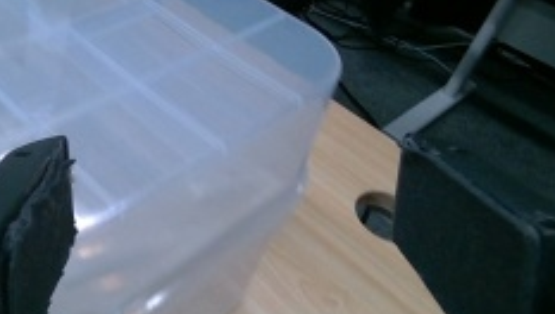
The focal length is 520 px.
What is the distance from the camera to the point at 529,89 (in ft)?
6.34

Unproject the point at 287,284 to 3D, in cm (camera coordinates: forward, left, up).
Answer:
(35.2, -0.5, -8.4)

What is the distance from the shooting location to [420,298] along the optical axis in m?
0.37

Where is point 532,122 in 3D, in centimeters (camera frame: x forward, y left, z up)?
(178.4, -79.1, 11.3)

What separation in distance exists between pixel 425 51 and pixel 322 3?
0.42m

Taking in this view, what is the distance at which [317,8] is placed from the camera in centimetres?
199.7

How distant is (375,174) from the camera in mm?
451

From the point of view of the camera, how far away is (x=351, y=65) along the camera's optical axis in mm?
1790

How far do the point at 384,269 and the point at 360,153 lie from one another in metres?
0.12

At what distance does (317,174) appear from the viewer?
1.421 ft

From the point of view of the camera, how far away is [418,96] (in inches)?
68.71

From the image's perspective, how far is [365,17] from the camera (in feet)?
6.47

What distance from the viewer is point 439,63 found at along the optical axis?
6.167 ft

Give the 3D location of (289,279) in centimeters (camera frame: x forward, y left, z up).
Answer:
(35.4, -0.6, -8.1)
